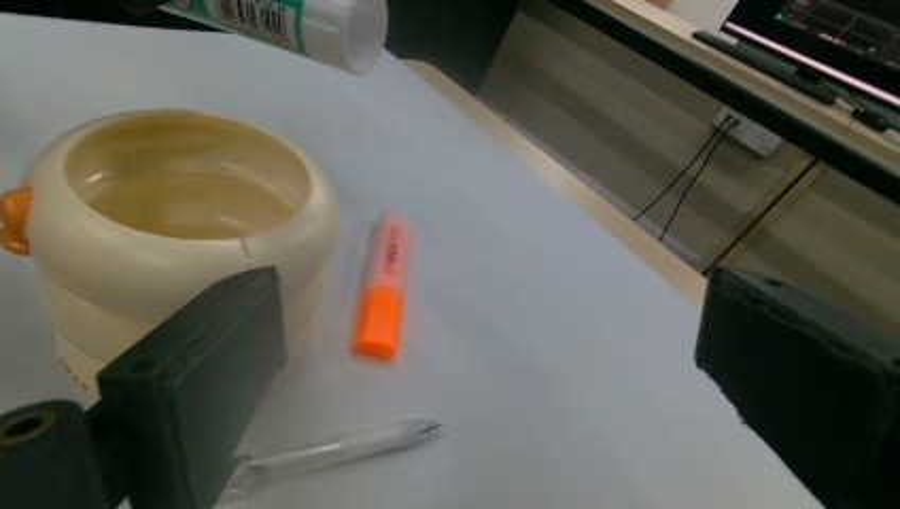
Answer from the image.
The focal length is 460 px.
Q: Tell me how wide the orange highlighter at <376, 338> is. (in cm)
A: 2.0 centimeters.
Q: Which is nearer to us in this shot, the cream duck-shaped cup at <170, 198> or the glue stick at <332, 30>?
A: The glue stick.
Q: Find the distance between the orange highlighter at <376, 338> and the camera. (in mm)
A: 245 millimeters.
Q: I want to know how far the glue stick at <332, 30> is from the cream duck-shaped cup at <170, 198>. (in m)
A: 0.129 meters.
